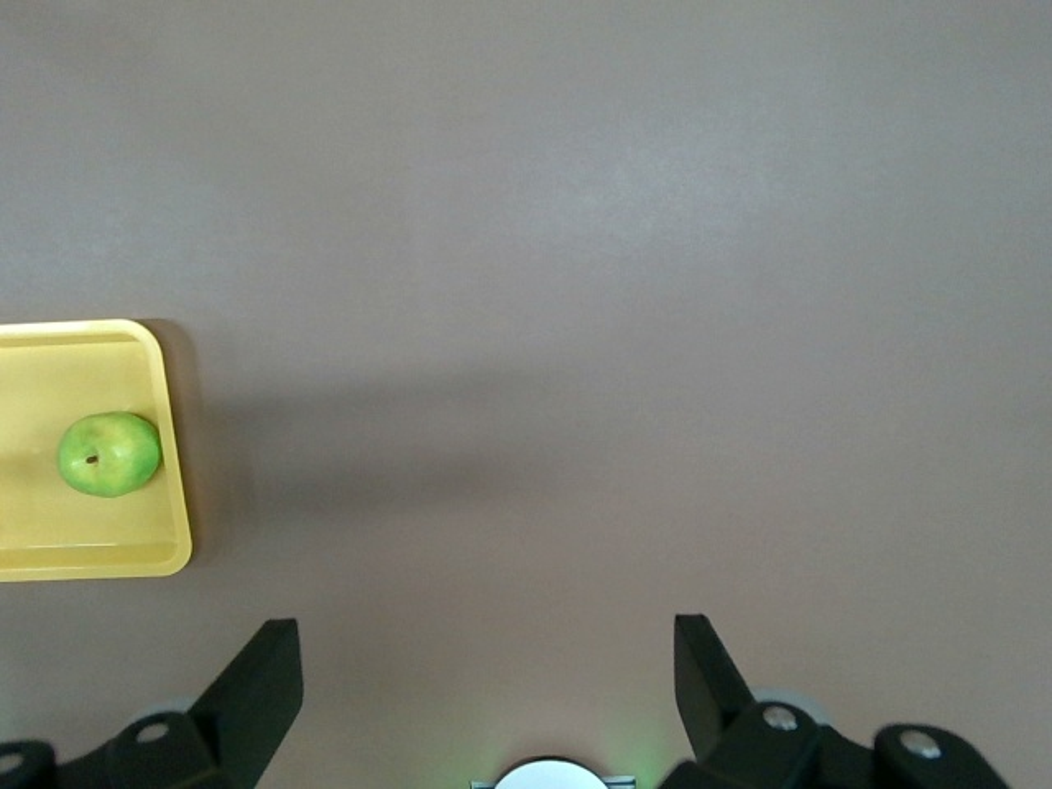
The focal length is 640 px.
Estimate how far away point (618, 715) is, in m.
0.698
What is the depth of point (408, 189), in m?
0.593
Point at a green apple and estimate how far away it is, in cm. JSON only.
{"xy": [107, 451], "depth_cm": 58.3}
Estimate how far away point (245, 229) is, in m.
0.606
